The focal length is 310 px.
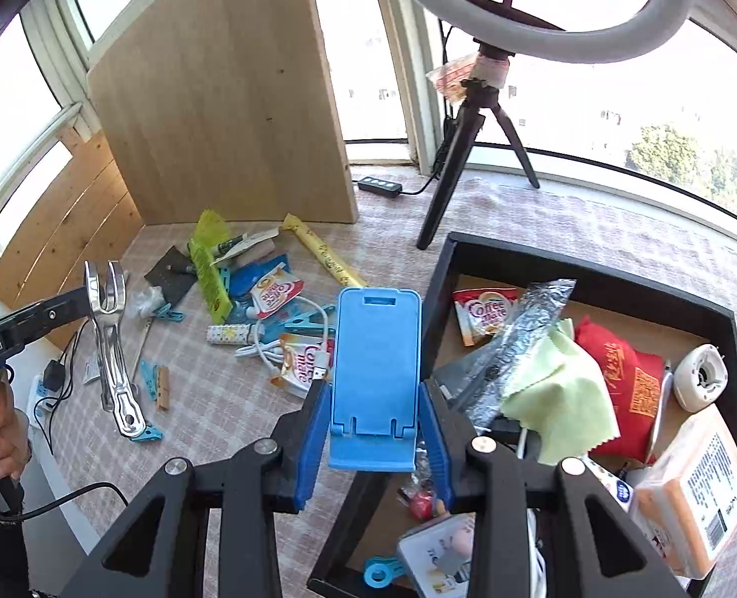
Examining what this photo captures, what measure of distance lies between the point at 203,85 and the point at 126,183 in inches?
14.78

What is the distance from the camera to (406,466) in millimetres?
110

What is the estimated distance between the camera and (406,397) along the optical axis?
0.119 metres

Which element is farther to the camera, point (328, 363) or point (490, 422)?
point (328, 363)

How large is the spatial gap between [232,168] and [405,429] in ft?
1.349

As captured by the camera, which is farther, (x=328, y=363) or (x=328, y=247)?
(x=328, y=247)

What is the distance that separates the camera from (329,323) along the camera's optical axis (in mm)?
306

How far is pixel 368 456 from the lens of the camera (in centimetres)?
11.1

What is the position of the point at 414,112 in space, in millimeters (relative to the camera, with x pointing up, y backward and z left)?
(232, -330, -56)

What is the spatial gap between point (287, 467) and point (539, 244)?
332 millimetres

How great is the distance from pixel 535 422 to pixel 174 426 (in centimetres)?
35.7

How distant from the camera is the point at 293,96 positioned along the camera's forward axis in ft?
0.910

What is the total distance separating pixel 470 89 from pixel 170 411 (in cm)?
46.4

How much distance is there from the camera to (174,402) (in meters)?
0.298

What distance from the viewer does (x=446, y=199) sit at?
296mm

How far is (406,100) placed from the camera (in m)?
0.333

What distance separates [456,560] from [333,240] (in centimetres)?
35.0

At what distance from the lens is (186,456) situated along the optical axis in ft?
0.848

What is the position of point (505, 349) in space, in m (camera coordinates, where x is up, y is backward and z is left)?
(-0.038, -0.218, -0.105)

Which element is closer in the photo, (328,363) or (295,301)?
(328,363)

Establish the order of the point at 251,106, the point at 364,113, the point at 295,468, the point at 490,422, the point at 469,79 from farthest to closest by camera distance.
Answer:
the point at 364,113, the point at 251,106, the point at 469,79, the point at 490,422, the point at 295,468

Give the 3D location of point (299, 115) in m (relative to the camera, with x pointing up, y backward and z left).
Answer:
(0.204, -0.294, 0.077)

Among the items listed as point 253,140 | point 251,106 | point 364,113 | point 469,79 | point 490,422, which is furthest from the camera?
point 364,113
